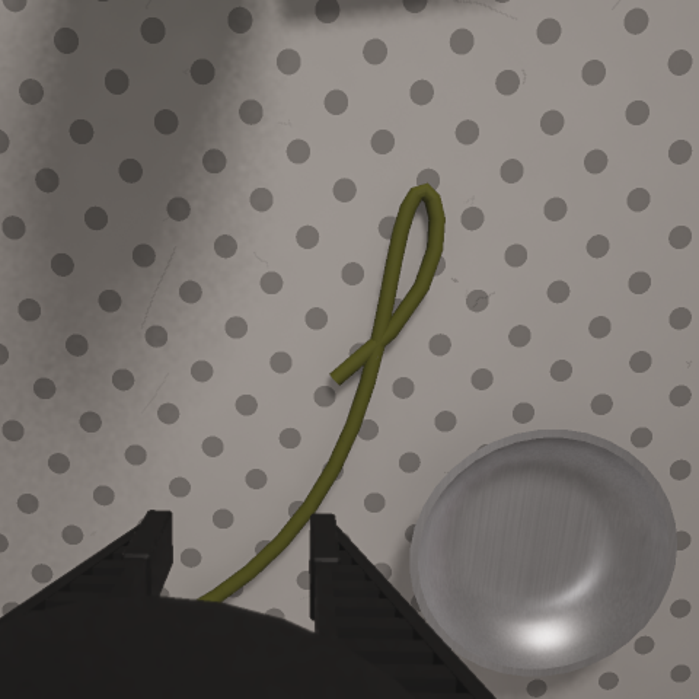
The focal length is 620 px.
**Question:** my fingertips and pixel x=679, y=93: how far apart?
**Answer:** Roughly 20.7 cm.

**Question:** my fingertips and the bowl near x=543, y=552: how far apart?
**Answer:** Roughly 15.8 cm.

**Question:** my fingertips and pixel x=112, y=152: how far apart?
**Answer:** Roughly 14.8 cm.

**Question:** my fingertips and pixel x=6, y=503: how far apart?
**Answer:** Roughly 15.1 cm.

